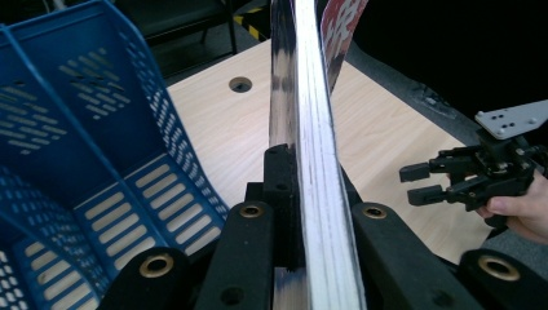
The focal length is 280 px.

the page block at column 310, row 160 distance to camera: 7.1 cm
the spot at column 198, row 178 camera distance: 40.1 cm
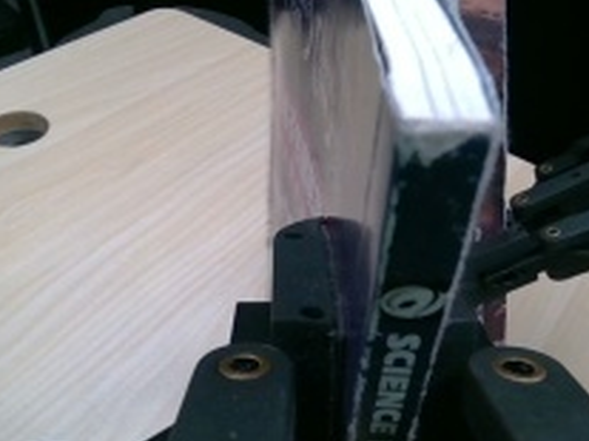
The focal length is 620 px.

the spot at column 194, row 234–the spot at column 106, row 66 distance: 23.8 cm
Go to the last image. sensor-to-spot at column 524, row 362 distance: 7.5 cm
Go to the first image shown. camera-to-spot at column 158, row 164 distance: 47.9 cm
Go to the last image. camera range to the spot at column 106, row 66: 56.8 cm
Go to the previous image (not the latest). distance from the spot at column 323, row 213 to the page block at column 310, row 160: 1.4 cm
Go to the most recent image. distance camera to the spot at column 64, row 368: 33.0 cm
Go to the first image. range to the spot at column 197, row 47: 160.0 cm
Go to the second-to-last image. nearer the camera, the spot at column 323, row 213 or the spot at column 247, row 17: The spot at column 323, row 213
